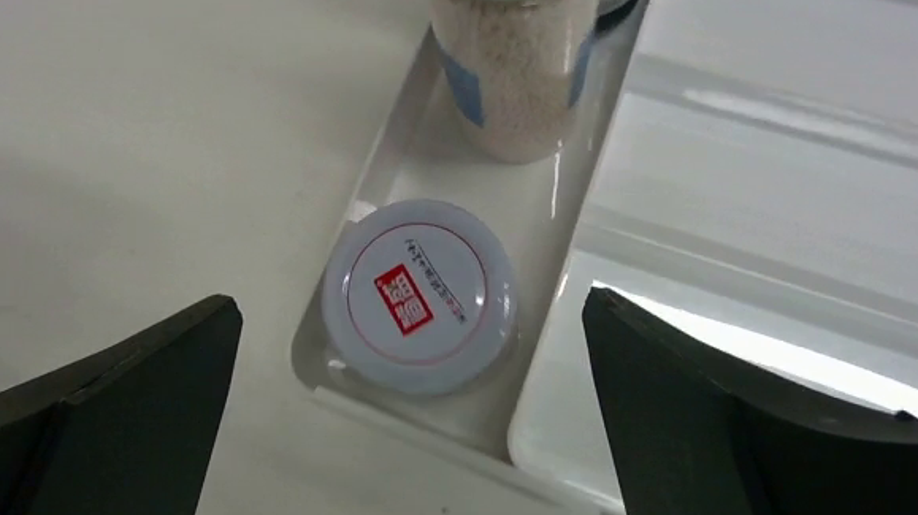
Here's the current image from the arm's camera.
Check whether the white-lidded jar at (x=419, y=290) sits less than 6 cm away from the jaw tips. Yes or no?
yes
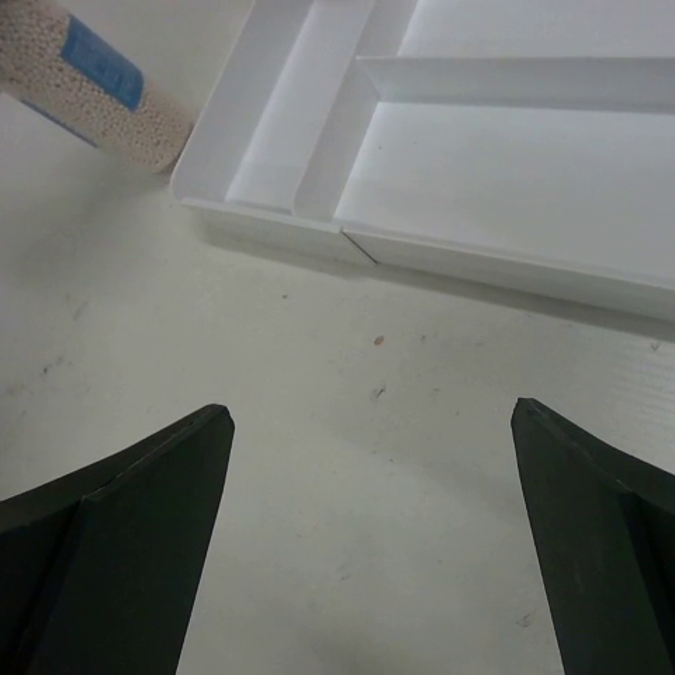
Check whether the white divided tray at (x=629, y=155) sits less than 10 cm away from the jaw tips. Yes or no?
no
